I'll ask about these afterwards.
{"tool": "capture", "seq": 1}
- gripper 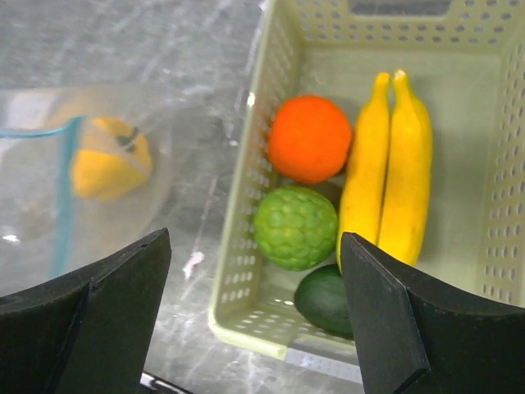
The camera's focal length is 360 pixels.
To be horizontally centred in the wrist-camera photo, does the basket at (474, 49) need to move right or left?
left
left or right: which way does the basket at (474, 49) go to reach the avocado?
left
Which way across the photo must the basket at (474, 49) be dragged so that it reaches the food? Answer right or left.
left
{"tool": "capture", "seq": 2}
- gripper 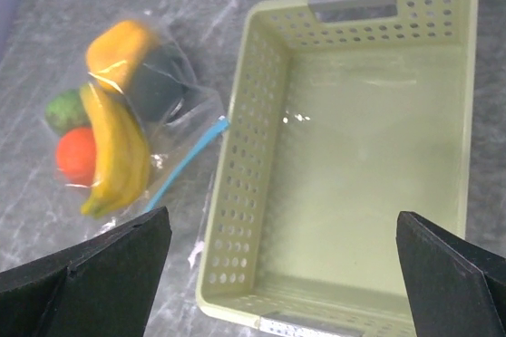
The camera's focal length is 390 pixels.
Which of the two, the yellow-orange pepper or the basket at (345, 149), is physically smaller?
the yellow-orange pepper
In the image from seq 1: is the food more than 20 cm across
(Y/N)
N
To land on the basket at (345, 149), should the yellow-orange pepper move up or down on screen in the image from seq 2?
down
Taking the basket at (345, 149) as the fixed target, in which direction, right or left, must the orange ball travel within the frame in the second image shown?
right
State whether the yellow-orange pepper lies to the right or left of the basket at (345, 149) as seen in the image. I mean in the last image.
left
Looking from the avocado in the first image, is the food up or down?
up
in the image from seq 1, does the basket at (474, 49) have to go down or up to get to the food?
down
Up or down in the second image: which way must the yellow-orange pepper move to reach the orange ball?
down
